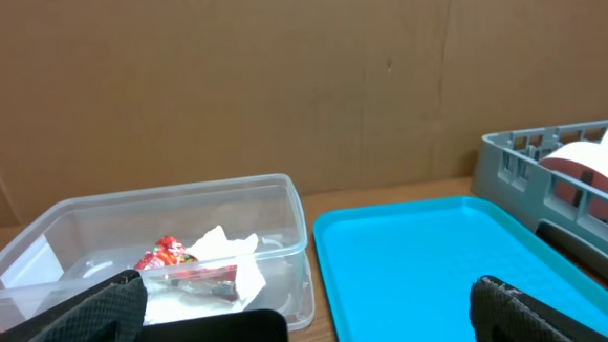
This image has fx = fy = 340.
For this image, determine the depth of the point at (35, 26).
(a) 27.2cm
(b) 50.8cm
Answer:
b
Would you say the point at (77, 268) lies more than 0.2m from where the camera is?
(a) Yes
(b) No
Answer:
a
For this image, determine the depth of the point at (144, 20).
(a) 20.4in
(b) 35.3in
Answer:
a
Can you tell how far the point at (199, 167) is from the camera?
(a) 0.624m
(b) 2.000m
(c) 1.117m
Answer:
a
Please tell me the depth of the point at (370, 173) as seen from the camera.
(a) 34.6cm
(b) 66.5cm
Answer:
b
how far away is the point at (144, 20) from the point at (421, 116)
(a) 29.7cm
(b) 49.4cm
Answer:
b
